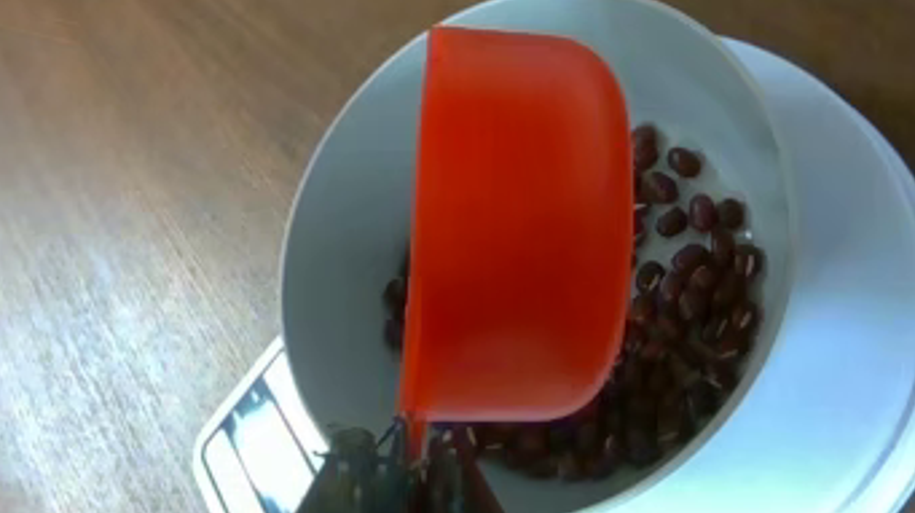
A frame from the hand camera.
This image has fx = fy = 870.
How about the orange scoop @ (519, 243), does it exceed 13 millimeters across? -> Yep
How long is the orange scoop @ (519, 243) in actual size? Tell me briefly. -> That's around 48 millimeters.
